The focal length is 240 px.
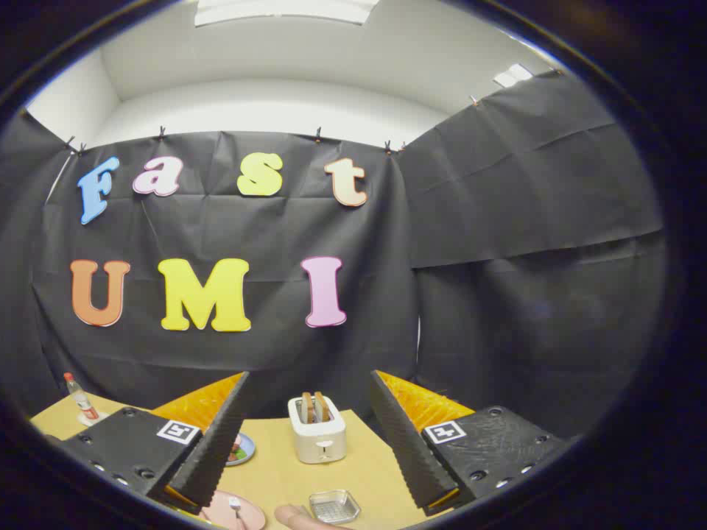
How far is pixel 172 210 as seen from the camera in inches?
27.21

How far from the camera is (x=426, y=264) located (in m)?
0.960

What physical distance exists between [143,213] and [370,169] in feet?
3.478

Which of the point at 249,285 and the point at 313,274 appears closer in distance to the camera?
the point at 249,285

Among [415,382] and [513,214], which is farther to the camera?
[415,382]

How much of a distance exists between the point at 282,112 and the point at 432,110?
1489 millimetres

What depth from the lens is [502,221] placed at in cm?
64.4

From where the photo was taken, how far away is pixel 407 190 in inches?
42.91

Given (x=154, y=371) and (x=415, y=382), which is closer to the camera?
(x=154, y=371)

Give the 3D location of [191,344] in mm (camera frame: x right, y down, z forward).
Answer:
(-556, 323, 640)

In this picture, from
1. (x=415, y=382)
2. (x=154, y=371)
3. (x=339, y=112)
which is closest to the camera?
(x=154, y=371)

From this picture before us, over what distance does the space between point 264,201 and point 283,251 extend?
251mm

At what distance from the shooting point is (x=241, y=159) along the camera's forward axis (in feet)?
2.802

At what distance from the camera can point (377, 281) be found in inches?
38.66

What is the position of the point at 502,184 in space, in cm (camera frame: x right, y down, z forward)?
(50.9, -30.4, 62.7)

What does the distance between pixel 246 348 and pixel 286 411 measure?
0.344 meters

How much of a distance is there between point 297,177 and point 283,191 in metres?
0.103

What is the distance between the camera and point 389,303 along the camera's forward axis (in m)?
0.970

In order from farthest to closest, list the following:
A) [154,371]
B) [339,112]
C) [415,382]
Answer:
[339,112] → [415,382] → [154,371]

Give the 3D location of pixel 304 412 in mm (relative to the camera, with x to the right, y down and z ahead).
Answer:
(-106, 425, 475)

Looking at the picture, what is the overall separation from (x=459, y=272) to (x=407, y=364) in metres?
0.496

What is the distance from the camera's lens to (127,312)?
1.777 feet

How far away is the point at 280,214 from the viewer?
2.938ft
